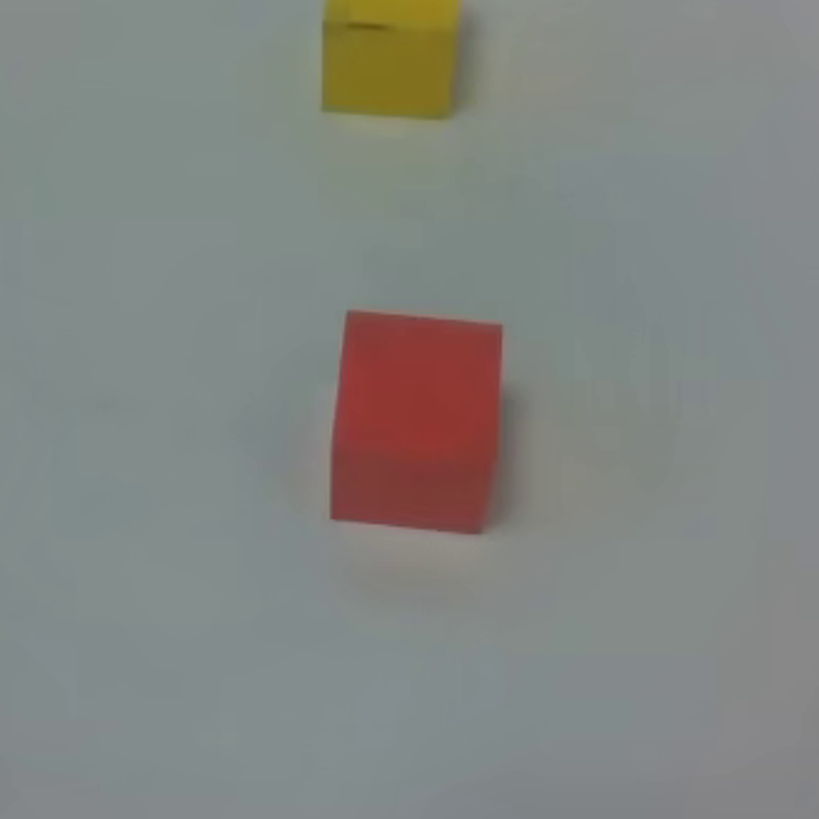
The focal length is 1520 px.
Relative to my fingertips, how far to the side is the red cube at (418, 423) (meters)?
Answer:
0.047 meters right.
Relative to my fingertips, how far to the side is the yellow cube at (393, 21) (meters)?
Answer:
0.053 meters right.
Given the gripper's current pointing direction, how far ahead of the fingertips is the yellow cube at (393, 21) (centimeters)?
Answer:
35.1 centimeters.
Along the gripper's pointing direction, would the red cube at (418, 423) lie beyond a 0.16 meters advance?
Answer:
Yes.
